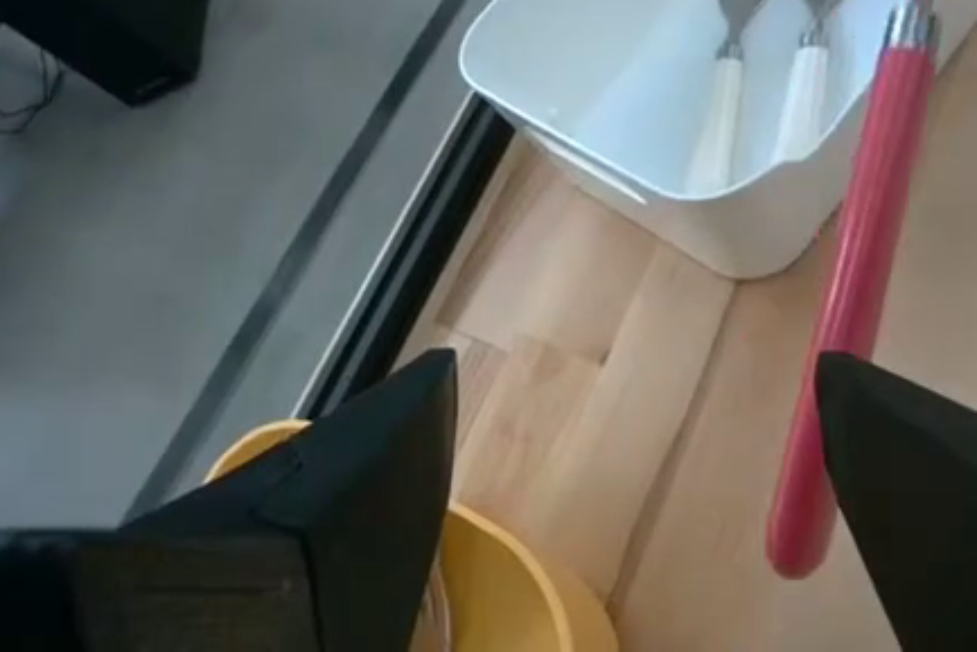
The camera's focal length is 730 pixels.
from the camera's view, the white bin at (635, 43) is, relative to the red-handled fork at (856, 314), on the left.
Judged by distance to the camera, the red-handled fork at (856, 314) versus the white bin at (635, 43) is closer.
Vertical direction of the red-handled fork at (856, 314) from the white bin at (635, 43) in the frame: down
